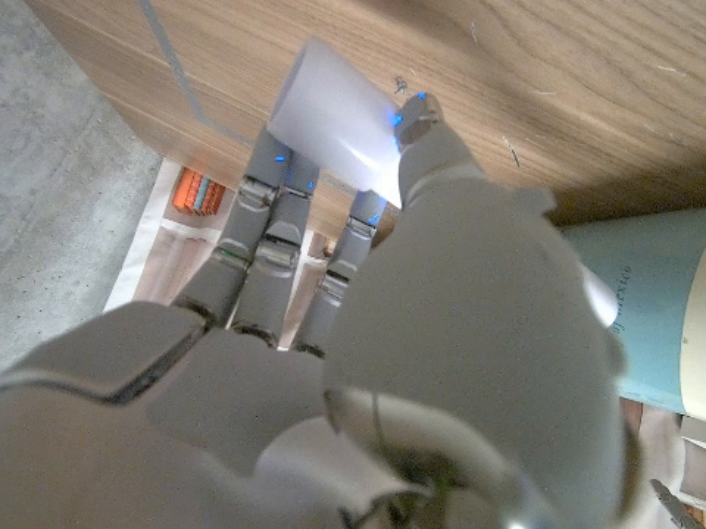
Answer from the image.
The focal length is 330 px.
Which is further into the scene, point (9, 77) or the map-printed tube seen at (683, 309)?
Point (9, 77) is deeper.
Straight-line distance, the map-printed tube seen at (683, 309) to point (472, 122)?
Close to 18.1 cm.
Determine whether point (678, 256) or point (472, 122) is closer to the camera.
Looks like point (678, 256).
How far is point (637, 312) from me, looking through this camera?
Its depth is about 22.7 cm.
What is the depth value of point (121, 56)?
Close to 41.8 cm.
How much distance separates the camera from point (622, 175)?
Depth: 26.4 cm.
